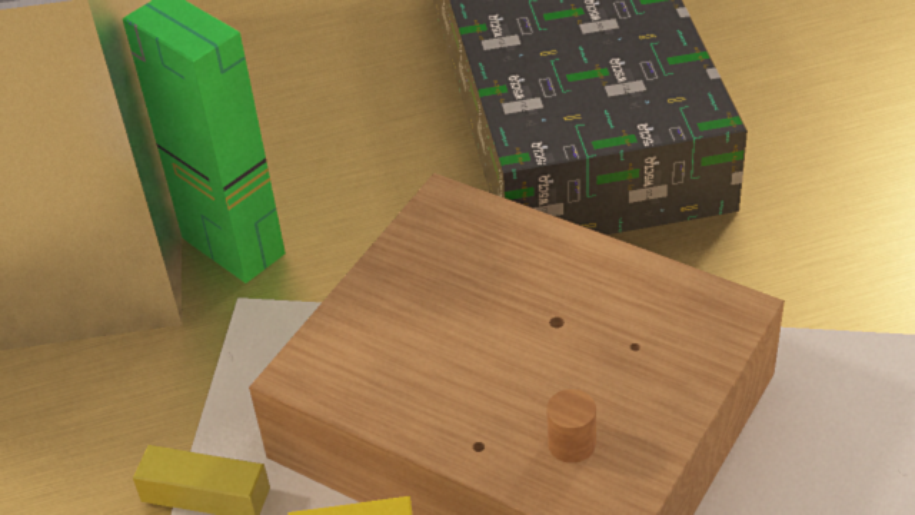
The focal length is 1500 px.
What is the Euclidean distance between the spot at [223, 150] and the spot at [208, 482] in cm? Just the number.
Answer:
15.1
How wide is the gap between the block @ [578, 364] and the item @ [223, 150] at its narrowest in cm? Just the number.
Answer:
6.7
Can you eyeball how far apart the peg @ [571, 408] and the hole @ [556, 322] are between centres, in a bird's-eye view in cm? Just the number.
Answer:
6.5
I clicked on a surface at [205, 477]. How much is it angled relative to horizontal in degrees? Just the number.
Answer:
0
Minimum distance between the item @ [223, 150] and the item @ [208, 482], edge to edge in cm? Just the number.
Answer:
11.5
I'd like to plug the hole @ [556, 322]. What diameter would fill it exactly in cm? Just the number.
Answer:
0.6
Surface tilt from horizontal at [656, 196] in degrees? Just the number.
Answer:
90
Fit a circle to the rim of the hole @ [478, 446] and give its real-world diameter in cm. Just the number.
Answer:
0.5
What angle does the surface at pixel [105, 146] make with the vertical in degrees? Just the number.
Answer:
0
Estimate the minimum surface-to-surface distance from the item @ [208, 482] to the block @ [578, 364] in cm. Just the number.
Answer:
1.2
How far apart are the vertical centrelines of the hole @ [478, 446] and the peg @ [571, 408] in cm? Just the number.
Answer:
3.7
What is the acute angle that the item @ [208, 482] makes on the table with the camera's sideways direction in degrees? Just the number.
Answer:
14
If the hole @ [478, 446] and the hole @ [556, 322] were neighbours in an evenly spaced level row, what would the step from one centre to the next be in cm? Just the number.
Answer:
7.3
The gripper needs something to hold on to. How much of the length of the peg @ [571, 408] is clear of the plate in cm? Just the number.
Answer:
2.2
